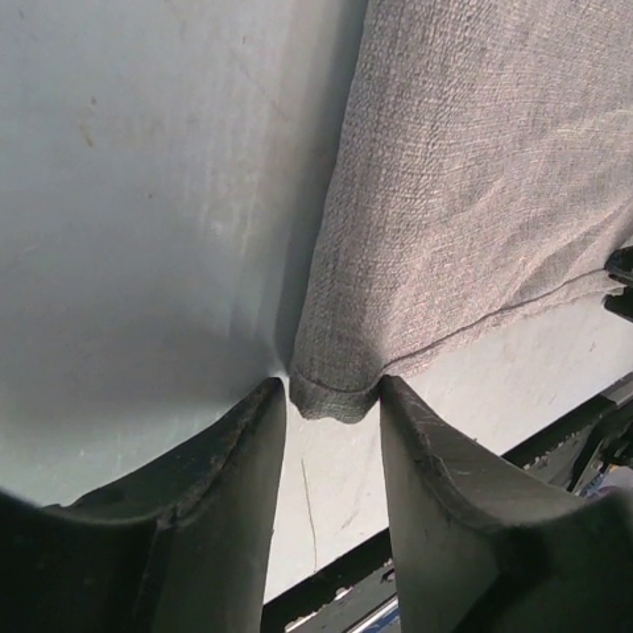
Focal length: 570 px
Is the cloth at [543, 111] to the gripper's left or to its right? -> right
Going 200 millimeters along the direction the fingers point: short of the cloth still? -> nope
